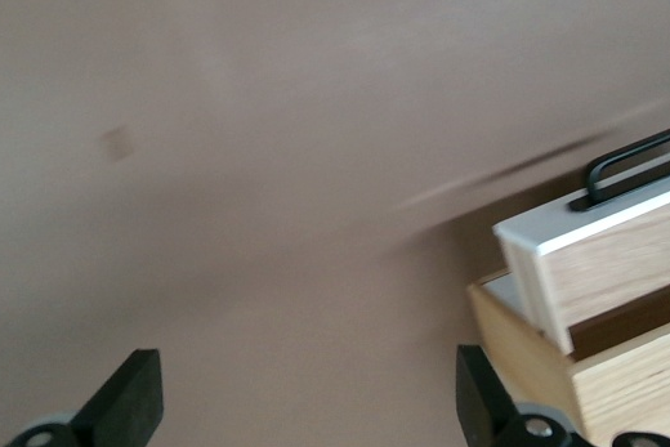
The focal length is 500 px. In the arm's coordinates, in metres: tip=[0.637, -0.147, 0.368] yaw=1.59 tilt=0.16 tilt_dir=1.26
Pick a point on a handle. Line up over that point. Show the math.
Handle: at (638, 148)
Spot straight below the gripper: (280, 179)
Offset right in the image ~ 0.299 m
Offset up in the image ~ 0.038 m
Image right, in the arm's axes = (cos(yaw), sin(yaw)) = (cos(1.59), sin(1.59)) = (-0.019, 1.000)
Image up, in the arm's axes = (-sin(yaw), cos(yaw)) = (-1.000, -0.019)
Move = offset right * image right + offset up * image up = 0.299 * (-0.019, 1.000) + 0.038 * (-1.000, -0.019) = (-0.044, 0.298) m
Target = tip + move = (0.637, -0.147) + (-0.044, 0.298) = (0.593, 0.151) m
Length of the move = sqrt((-0.044)**2 + 0.298**2) = 0.301 m
Lined up before moving (within 0.02 m)? 0.301 >= 0.02, so no
